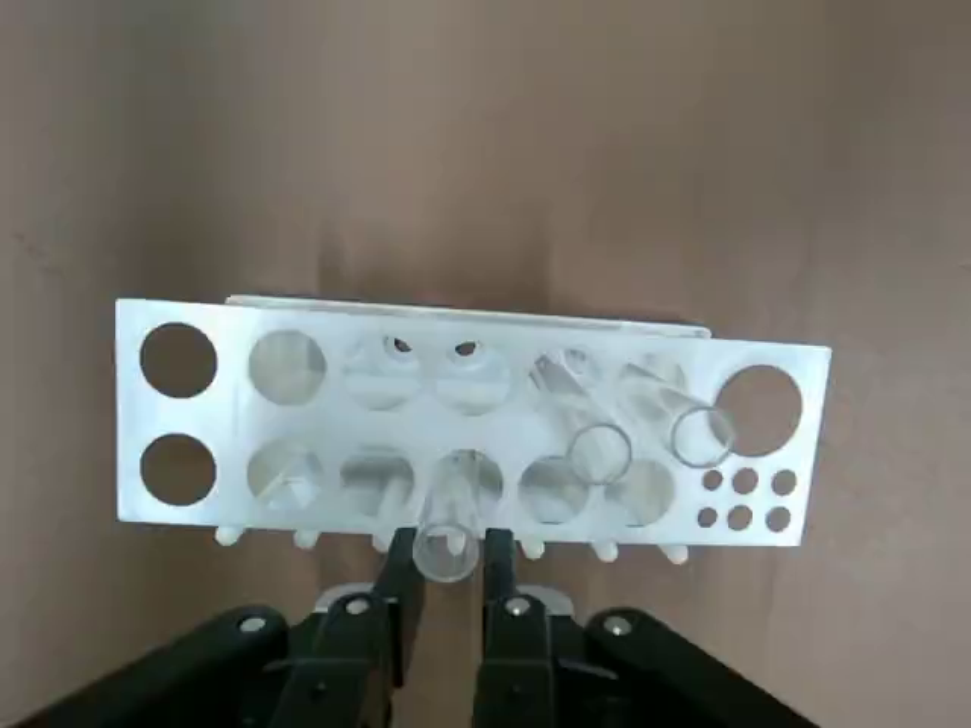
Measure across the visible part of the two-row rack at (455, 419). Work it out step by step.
Physical size: about 21.7 cm
Opposite edges: (117, 422), (811, 470)
Apparent size = sqrt((811 - 117)^2 + (470 - 422)^2) = 696 px
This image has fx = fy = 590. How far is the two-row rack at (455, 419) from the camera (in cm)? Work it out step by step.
Depth = focal length * physical size / apparent size = 590 * 21.7 / 696 = 18.4 cm
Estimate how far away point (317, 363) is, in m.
0.181
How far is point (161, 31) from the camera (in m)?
0.246
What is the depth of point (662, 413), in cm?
17.7
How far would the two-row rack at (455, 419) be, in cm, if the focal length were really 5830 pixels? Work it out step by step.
Depth = focal length * physical size / apparent size = 5830 * 21.7 / 696 = 181.8 cm
